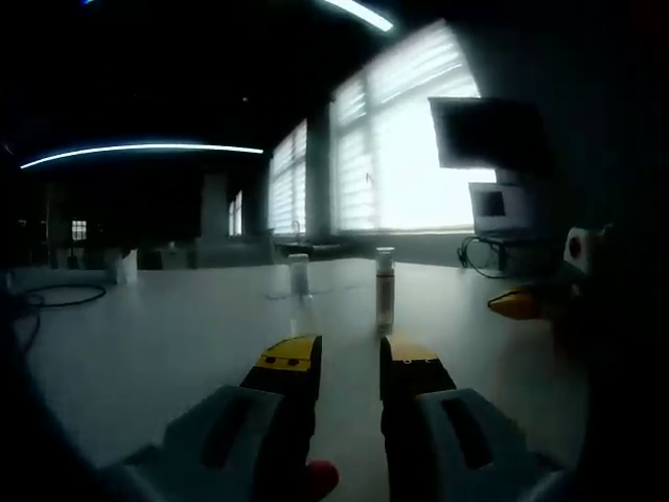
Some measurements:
The scene depth at the spot at [188, 158] is 3.5 metres.
The camera is separated from the spot at [264, 253] by 1.2 metres.
Seen from the camera, of the spot at [346, 424] and the spot at [209, 213] the further one is the spot at [209, 213].
Relative to the camera, the spot at [448, 211] sits at a depth of 1.3 metres.
Weighing the spot at [419, 124] against the spot at [188, 138] for camera distance, the nearer is the spot at [419, 124].
